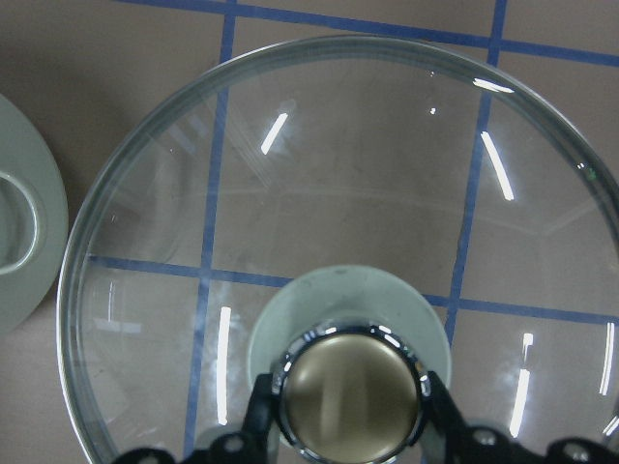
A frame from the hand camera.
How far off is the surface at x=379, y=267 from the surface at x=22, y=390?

~366 mm.

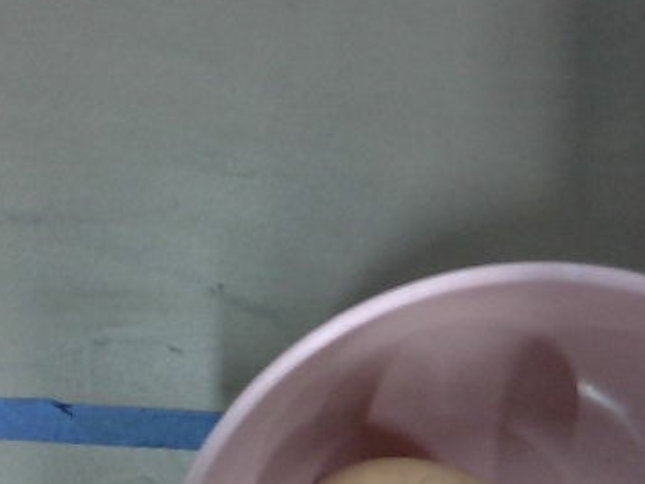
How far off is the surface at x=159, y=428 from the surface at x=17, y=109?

~84 mm.

